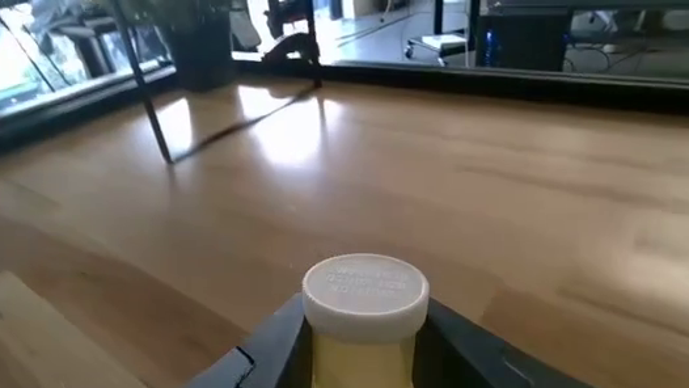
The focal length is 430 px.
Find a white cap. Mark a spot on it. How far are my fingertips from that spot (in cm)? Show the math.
Where the fingertips would meet: pixel (365, 309), depth ≈ 10.9 cm
White cap: pixel (366, 289), depth ≈ 8.5 cm
Ahead = object depth − fingertip depth = 8.5 − 10.9 = -2.4 cm
Right of the fingertips ≈ -0.2 cm
Down from the fingertips ≈ -0.8 cm
Straight-line distance = √(ahead² + right² + down²) = √((-2.4)² + (-0.2)² + (-0.8)²) = 2.5 cm
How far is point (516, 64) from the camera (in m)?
2.443
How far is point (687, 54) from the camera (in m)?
2.559
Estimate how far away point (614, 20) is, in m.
2.563
